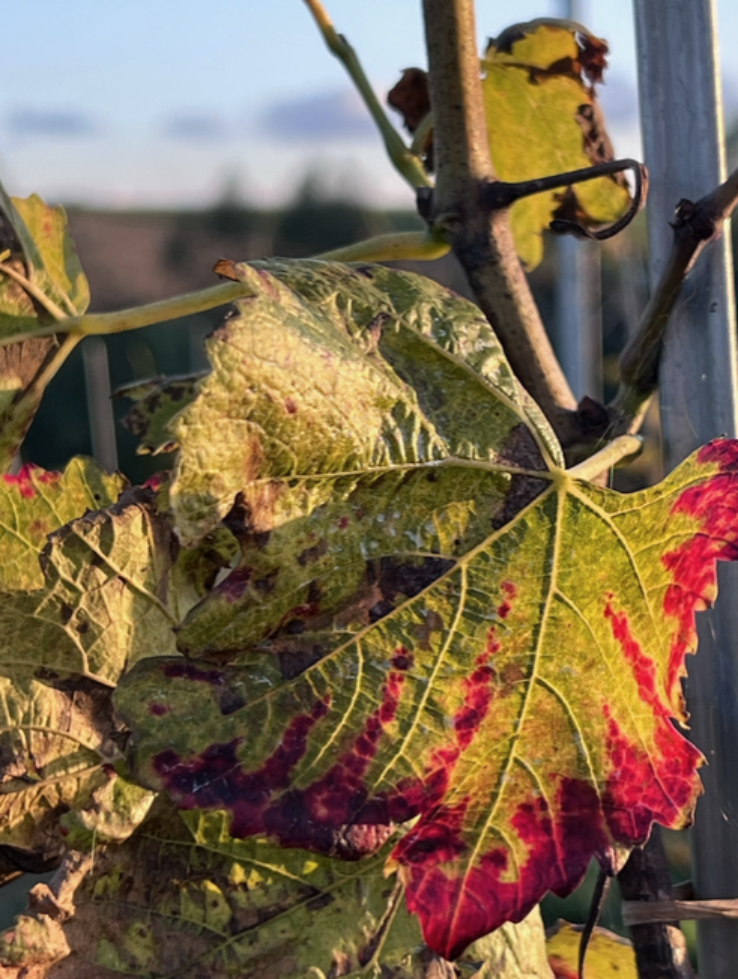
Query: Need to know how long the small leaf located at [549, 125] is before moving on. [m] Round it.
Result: Around 0.05m long.
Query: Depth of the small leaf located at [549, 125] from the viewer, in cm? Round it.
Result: It's roughly 34cm from the lens.
